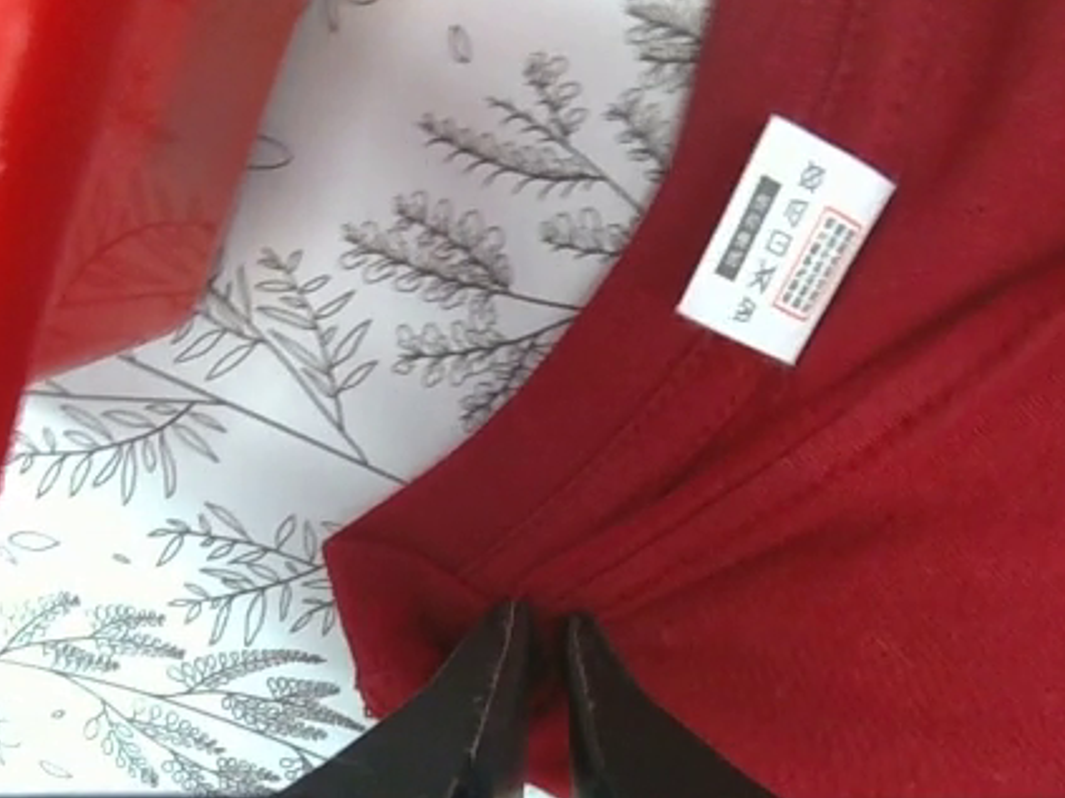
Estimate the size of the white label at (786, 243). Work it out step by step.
True size ≈ 2.6 cm
Edges: (738, 340), (835, 146)
Apparent size = √((835 − 738)² + (340 − 146)²) = 217 px
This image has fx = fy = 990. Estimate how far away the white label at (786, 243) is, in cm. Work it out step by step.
Distance = focal length × true size / apparent size = 990 × 2.6 / 217 = 11.9 cm
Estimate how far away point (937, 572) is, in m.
0.14
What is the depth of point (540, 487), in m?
0.15
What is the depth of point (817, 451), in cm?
13.5
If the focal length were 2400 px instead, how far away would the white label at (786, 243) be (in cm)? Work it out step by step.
Distance = focal length × true size / apparent size = 2400 × 2.6 / 217 = 28.8 cm
